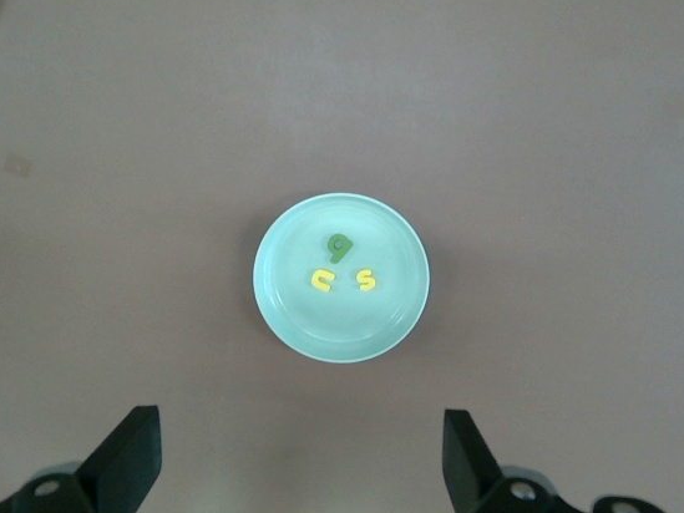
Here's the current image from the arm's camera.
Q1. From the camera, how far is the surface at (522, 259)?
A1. about 56.1 cm

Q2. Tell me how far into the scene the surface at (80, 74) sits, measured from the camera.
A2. about 52.8 cm

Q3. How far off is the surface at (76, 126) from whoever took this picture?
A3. about 54.0 cm

